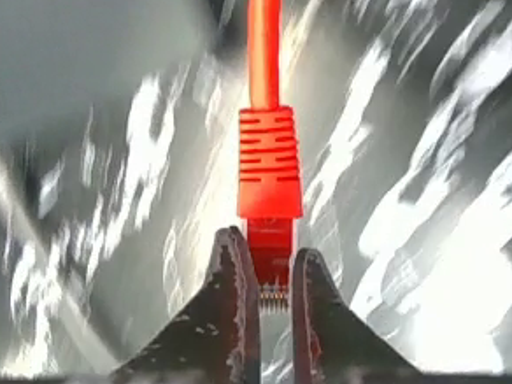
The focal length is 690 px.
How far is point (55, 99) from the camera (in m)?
0.317
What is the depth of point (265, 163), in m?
0.137
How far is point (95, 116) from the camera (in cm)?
34.1
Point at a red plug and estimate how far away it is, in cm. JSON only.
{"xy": [267, 183], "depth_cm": 13.6}
